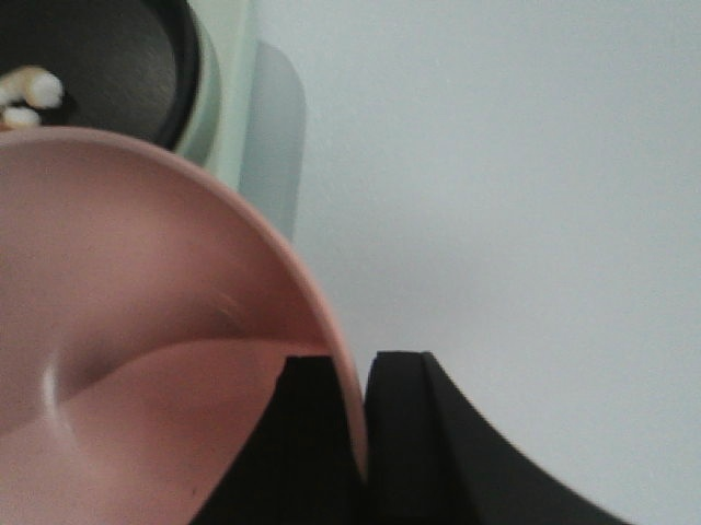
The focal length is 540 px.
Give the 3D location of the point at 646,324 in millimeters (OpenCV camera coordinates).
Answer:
(140, 35, 255)

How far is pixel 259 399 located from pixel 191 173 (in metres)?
0.064

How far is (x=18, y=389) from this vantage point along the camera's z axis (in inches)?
5.71

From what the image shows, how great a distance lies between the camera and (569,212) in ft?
0.883

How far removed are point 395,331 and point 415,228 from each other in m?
0.054

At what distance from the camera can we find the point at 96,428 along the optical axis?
0.490ft

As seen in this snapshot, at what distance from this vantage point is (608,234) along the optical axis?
265 millimetres

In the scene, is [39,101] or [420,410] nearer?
[420,410]

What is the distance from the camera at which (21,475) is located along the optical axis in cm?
14.1

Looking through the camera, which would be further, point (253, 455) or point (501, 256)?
point (501, 256)

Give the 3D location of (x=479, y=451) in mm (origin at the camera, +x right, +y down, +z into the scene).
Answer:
(19, 29, 78)

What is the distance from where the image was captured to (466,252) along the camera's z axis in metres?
0.269

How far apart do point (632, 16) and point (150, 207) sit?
279 millimetres

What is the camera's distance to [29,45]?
25.4 centimetres

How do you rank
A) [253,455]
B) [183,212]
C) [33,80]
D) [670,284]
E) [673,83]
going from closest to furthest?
[253,455]
[183,212]
[33,80]
[670,284]
[673,83]

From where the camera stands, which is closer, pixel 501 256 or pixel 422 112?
pixel 501 256

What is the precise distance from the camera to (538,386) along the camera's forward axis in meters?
0.253

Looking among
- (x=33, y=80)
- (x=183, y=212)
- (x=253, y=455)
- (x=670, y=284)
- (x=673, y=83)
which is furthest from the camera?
(x=673, y=83)

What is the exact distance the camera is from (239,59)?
0.256m

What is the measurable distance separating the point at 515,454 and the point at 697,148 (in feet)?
0.840

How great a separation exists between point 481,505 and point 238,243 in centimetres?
8.5

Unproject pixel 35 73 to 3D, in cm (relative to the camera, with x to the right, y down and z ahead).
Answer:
(-13.7, -7.8, 24.0)

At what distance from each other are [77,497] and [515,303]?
19.7 cm
